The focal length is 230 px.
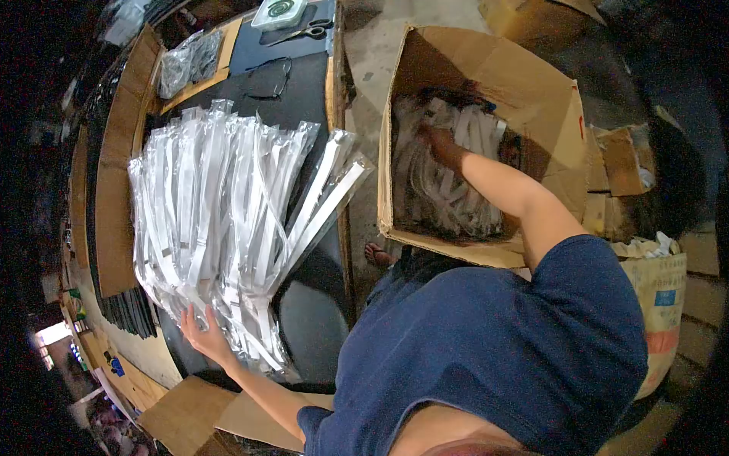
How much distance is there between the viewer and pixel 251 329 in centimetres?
53.8

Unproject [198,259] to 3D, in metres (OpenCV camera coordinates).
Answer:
(-0.385, 0.074, 0.436)

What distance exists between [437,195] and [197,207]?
59.4 centimetres

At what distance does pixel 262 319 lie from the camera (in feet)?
1.741

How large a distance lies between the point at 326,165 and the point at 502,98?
0.542m

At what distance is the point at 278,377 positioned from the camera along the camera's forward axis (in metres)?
0.571

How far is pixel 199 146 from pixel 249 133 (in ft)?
0.435

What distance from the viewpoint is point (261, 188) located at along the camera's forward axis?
487 mm

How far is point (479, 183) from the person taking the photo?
34.8 cm

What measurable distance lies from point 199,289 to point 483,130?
828 millimetres

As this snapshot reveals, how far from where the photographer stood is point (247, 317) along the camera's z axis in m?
0.526

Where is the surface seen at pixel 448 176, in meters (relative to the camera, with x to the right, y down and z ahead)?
(0.219, -0.136, 0.576)

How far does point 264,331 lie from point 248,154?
1.468 ft

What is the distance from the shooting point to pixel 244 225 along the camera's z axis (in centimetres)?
49.0

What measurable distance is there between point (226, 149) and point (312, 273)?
362 millimetres

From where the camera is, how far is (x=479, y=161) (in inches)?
13.60

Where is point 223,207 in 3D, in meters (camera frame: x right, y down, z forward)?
(-0.335, -0.046, 0.482)

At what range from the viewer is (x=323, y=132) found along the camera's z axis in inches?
19.94
